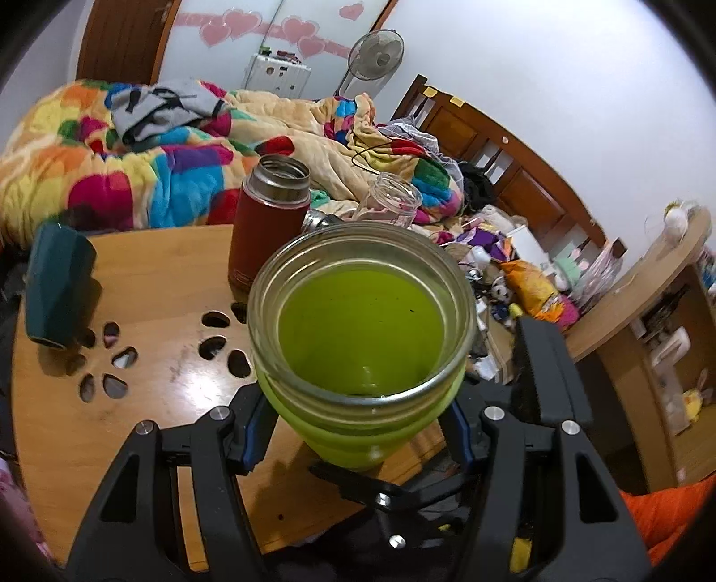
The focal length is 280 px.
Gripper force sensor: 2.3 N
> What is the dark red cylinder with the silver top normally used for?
It is normally used for keeping drinks hot or cold.
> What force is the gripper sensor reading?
2.3 N
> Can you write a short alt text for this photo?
A gripper holds a glass jar of green liquid over a wooden table in a cluttered bedroom.
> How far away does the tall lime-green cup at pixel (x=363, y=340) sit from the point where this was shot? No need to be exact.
12 cm
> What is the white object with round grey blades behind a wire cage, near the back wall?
It is an electric fan.
